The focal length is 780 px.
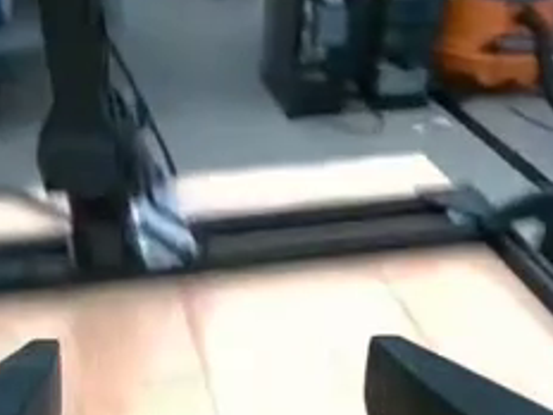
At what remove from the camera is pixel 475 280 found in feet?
2.346

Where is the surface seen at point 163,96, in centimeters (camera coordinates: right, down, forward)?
(-47.4, -45.4, 316.7)

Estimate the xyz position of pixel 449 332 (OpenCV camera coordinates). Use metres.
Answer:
(0.134, 0.101, 0.650)

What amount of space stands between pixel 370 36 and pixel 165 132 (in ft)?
2.750

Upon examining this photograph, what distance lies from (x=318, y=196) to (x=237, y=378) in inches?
10.88

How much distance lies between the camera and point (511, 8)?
310.9cm

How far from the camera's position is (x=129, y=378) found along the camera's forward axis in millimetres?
575

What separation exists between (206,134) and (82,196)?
2.260m

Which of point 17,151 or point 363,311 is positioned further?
point 17,151

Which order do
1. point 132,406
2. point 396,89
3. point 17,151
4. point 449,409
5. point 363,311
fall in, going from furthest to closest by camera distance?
point 396,89
point 17,151
point 363,311
point 132,406
point 449,409

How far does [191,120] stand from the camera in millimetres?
2972

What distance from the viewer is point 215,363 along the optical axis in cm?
59.7

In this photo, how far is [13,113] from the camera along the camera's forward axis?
2961 mm

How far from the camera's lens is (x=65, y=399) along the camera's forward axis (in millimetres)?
549

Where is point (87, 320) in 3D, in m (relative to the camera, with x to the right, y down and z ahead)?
(-0.159, 0.095, 0.629)

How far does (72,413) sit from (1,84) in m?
2.915

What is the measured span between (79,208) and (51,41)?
0.164 m

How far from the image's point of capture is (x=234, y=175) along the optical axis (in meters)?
0.840

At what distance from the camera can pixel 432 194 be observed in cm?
81.1

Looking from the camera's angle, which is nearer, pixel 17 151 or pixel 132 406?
pixel 132 406

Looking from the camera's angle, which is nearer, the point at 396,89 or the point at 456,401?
the point at 456,401

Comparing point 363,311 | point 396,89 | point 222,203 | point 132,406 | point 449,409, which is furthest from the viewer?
point 396,89

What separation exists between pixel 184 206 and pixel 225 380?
0.239m
